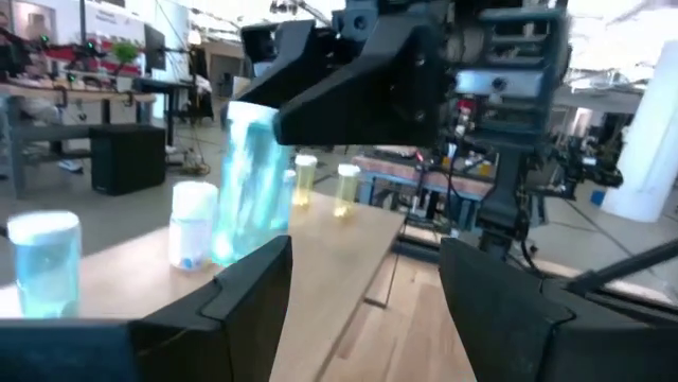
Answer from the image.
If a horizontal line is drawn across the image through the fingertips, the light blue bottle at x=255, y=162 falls above it.
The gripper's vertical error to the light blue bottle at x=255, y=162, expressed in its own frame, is 0.02 m up.
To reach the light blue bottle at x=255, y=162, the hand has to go left.
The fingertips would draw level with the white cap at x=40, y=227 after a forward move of 0.05 m.
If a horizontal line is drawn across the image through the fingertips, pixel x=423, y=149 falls above it.
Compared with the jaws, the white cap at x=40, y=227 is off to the left.
